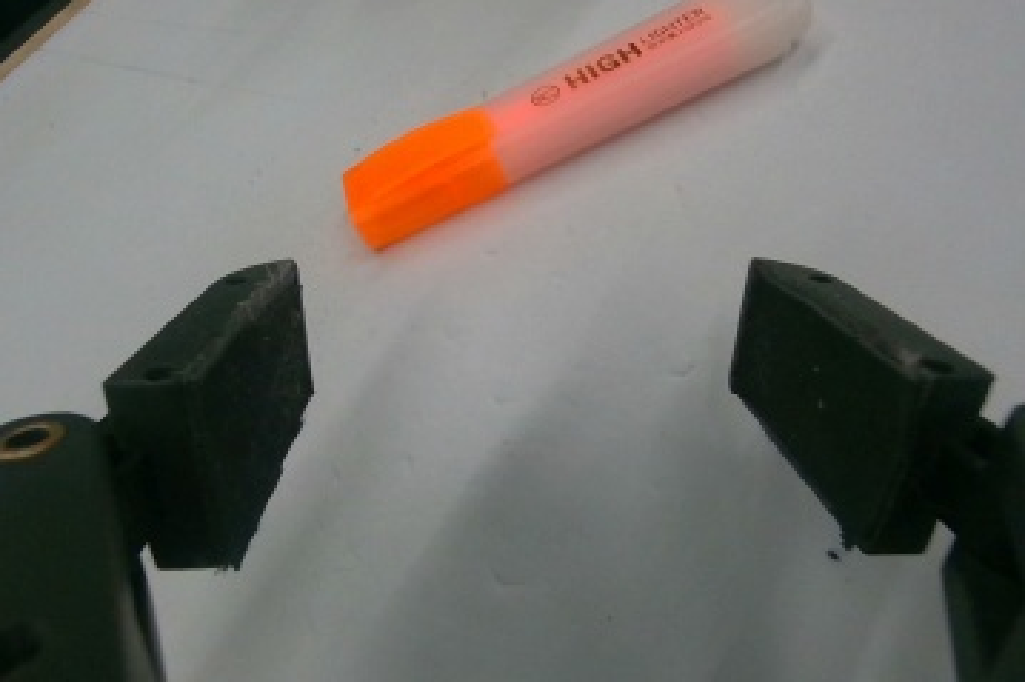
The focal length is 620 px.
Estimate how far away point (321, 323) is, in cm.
15.8
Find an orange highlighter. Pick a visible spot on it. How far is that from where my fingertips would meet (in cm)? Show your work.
Where the fingertips would meet: pixel (519, 313), depth ≈ 10.8 cm
Orange highlighter: pixel (458, 161), depth ≈ 15.3 cm
Forward = object depth - fingertip depth = 15.3 - 10.8 = 4.5 cm
Right of the fingertips ≈ -1.3 cm
Down from the fingertips ≈ -4.0 cm
Distance = sqrt(forward^2 + right^2 + down^2) = sqrt(4.5^2 + (-1.3)^2 + (-4.0)^2) = 6.2 cm
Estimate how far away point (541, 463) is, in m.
0.12
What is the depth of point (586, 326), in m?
0.13
